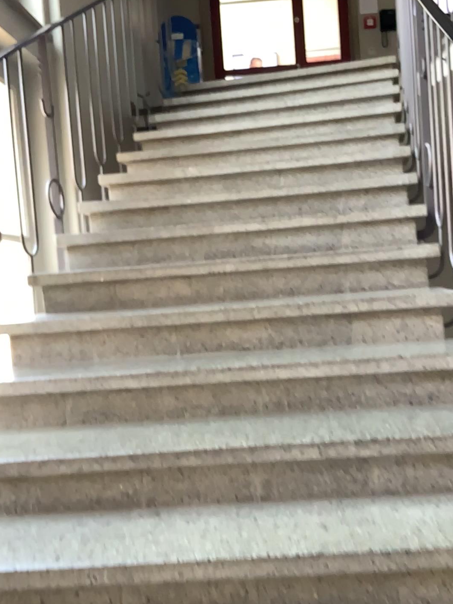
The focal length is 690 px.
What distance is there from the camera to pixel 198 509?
69.6 inches

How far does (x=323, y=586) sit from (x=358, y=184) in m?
2.15

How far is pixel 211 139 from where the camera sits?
395 centimetres

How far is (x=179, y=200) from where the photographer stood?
3297 millimetres

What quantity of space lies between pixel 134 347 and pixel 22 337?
1.38ft

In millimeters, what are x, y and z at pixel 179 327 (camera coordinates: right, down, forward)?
(-165, 92, 2436)

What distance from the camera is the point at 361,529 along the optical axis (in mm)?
1576

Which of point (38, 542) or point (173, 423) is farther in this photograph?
point (173, 423)

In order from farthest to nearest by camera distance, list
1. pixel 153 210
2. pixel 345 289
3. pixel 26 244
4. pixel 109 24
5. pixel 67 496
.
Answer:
pixel 109 24 → pixel 153 210 → pixel 26 244 → pixel 345 289 → pixel 67 496

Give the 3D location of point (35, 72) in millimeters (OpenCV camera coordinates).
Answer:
(-891, -1073, 3277)

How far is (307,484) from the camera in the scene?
175 cm

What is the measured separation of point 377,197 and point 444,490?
173 cm

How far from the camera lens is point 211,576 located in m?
1.51

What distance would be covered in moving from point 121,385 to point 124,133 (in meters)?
2.66

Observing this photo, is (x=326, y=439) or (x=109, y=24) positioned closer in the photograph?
(x=326, y=439)

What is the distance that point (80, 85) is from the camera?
146 inches

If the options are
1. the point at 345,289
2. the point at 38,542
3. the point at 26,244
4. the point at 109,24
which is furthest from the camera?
the point at 109,24

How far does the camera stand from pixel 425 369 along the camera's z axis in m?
2.09

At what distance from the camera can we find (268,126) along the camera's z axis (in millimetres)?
3999

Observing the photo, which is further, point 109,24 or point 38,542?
point 109,24

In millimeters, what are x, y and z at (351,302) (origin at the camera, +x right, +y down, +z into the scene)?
(451, 1, 2457)

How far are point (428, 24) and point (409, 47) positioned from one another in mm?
168

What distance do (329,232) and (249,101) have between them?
1905 millimetres
